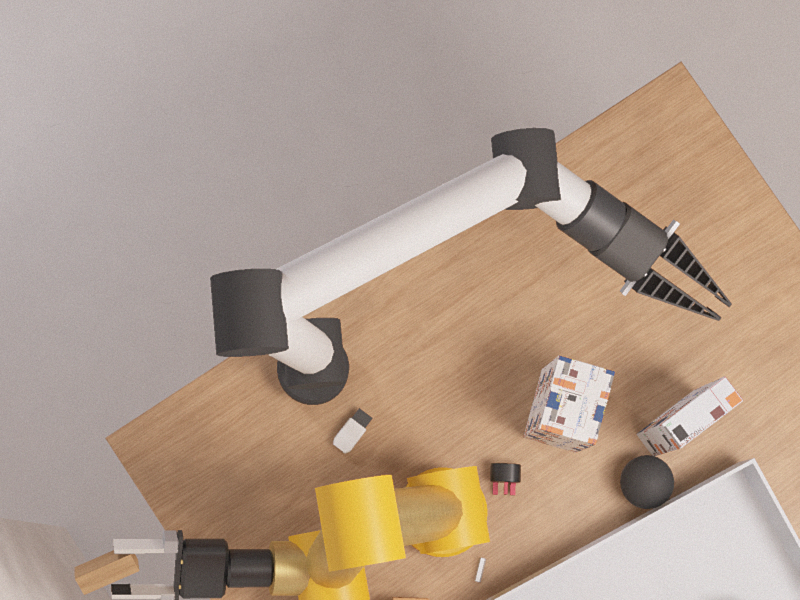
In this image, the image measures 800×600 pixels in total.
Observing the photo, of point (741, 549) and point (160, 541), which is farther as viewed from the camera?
point (741, 549)

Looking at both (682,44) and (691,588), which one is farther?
(682,44)

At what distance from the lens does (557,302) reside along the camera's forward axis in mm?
2342

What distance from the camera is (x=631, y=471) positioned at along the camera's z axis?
2262mm

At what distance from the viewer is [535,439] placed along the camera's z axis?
2.293 m

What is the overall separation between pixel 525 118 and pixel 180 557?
136.8 centimetres

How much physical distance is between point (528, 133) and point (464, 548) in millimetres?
582

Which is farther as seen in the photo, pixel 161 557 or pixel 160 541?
pixel 161 557

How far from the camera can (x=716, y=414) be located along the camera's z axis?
2.159 metres

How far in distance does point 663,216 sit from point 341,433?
19.68 inches

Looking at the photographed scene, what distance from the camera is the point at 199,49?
3261 millimetres

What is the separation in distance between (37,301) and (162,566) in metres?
0.506

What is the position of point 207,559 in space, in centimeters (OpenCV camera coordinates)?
(-22.5, 30.4, 215.4)

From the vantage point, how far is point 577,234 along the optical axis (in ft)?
6.495

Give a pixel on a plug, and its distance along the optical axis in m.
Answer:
[352,431], 2.290 m

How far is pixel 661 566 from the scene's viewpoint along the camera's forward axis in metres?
2.298

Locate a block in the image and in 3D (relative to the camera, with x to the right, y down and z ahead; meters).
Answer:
(105,570), at (-0.342, 0.314, 2.139)

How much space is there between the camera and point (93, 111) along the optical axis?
323.6 centimetres

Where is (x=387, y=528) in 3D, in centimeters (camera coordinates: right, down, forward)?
(-1.3, 24.3, 195.7)
